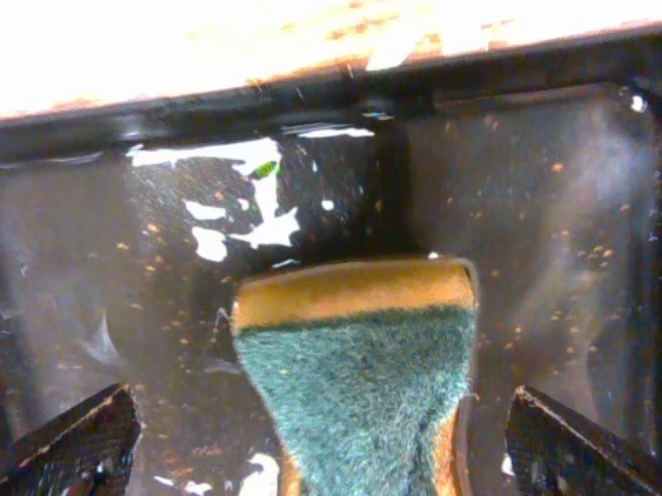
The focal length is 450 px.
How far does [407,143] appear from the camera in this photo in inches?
4.35

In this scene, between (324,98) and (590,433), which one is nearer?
(590,433)

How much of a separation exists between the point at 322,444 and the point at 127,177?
0.272ft

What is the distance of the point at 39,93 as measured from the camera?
0.375ft

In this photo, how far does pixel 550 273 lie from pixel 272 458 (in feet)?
0.311

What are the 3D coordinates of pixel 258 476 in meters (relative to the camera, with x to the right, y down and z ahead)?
(-0.022, 0.069, 0.134)

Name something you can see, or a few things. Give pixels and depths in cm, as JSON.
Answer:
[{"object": "sponge", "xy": [357, 372], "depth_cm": 10.1}]

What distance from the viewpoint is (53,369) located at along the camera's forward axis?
12.7cm

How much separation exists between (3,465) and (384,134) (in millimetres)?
96

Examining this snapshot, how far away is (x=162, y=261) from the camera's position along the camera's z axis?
11.9 cm

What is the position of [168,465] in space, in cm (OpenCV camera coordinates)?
(-4.9, 6.6, 13.4)

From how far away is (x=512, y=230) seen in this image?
114mm

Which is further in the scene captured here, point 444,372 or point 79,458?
point 444,372

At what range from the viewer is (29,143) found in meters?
0.106

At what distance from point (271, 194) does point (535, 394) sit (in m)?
0.074

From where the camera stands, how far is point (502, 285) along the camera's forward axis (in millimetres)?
118

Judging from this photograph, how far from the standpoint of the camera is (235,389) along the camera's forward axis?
12.7 cm

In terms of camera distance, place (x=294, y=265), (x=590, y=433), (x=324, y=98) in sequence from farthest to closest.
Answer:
(x=294, y=265), (x=324, y=98), (x=590, y=433)
